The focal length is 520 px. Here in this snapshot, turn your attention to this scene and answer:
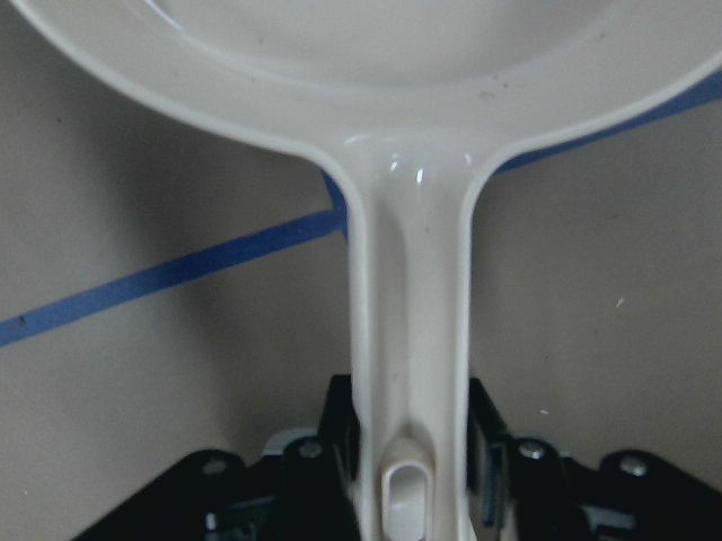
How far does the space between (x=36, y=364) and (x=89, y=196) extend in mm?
74

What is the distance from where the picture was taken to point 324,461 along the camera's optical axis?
0.099m

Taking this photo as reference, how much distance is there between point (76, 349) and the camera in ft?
0.676

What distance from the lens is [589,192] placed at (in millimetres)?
198

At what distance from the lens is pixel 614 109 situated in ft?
0.428

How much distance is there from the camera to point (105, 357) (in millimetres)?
208

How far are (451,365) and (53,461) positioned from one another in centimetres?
18.6

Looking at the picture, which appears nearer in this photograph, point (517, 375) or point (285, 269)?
point (285, 269)

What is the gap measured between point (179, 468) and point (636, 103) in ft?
0.433

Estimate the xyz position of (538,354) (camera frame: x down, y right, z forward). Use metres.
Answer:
(0.036, 0.072, 0.218)

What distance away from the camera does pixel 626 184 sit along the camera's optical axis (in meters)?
0.198

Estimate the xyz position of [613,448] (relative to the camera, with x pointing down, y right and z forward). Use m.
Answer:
(0.081, 0.112, 0.235)

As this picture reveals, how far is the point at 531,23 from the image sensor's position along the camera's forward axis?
0.502 feet

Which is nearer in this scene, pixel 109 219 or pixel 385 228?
pixel 385 228

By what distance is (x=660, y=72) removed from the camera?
13.0cm

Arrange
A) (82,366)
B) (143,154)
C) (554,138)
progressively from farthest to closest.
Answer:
1. (82,366)
2. (143,154)
3. (554,138)

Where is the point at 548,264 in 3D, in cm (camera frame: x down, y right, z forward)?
(-0.2, 7.2, 20.6)

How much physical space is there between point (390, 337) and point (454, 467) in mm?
37

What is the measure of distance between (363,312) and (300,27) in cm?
8.7

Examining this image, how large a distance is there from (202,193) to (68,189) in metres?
0.047

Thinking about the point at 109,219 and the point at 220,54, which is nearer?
the point at 220,54

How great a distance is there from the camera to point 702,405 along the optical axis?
0.758 ft

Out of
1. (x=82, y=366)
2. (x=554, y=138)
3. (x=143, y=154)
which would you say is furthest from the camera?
(x=82, y=366)
